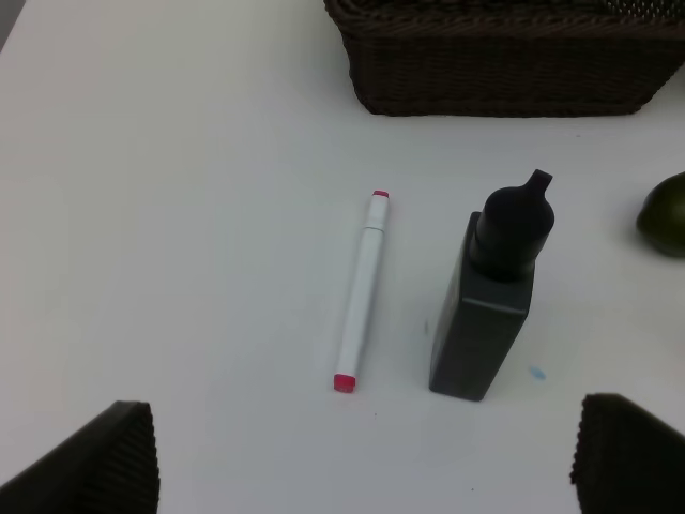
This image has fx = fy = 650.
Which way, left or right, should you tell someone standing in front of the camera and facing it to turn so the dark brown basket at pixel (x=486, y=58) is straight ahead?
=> left
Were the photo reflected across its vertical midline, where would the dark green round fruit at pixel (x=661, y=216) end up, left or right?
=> left
